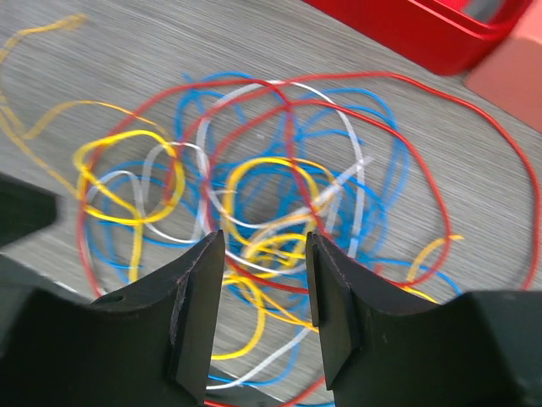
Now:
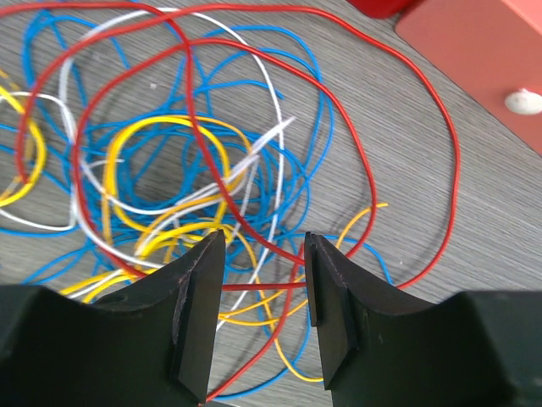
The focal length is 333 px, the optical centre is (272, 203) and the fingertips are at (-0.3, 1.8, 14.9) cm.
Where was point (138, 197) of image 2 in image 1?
[245, 219]
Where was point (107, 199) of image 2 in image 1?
[223, 217]
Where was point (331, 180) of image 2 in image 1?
[406, 213]
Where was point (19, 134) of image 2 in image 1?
[168, 171]
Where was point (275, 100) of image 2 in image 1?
[356, 145]
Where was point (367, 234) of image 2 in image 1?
[440, 264]
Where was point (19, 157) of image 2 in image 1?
[165, 188]
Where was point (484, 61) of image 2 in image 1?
out of view
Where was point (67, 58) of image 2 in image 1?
[203, 119]
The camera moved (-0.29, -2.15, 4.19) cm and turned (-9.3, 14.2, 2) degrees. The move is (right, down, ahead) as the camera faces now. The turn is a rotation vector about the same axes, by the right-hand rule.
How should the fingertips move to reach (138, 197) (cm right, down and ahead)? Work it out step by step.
Match in image 1: (245, 219)
Lens distortion: small
With the camera's turn undone = (245, 219) rotated by (9.3, -14.2, -2) degrees = (157, 166)
Disparity in y = 166 − 197 = -31 px
Pixels from centre = 166 − 203 = -37 px
Depth = (focal length × move down − pixels from centre × move ahead) / disparity = (333 × (-2.15) − (-37) × 4.19) / (-31) = (-715.95 − (-155.03)) / (-31) = -560.92 / (-31) = 18.1 cm
Right of the camera = (x − centre x) × depth / focal length = (138 − 272) × 18.1 / 333 = -7.3 cm
Down from the camera = (y − centre y) × depth / focal length = (197 − 203) × 18.1 / 333 = -0.3 cm
Offset = (right, down, depth) − fingertips = (-7.3, -0.3, 18.1) − (-0.3, 1.8, 14.9) = (-7.0, -2.1, 3.2) cm
Between the fingers? no
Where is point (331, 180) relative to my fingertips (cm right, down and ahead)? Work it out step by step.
Match in image 1: (406, 213)
Lens distortion: small
With the camera's turn undone = (406, 213) rotated by (9.3, -14.2, -2) degrees = (317, 156)
Disparity in y = 156 − 180 = -24 px
Pixels from centre = 156 − 203 = -47 px
Depth = (focal length × move down − pixels from centre × move ahead) / disparity = (333 × (-2.15) − (-47) × 4.19) / (-24) = (-715.95 − (-196.93)) / (-24) = -519.02 / (-24) = 21.6 cm
Right of the camera = (x − centre x) × depth / focal length = (331 − 272) × 21.6 / 333 = 3.8 cm
Down from the camera = (y − centre y) × depth / focal length = (180 − 203) × 21.6 / 333 = -1.5 cm
Offset = (right, down, depth) − fingertips = (3.8, -1.5, 21.6) − (-0.3, 1.8, 14.9) = (4.1, -3.3, 6.7) cm
Between the fingers? no
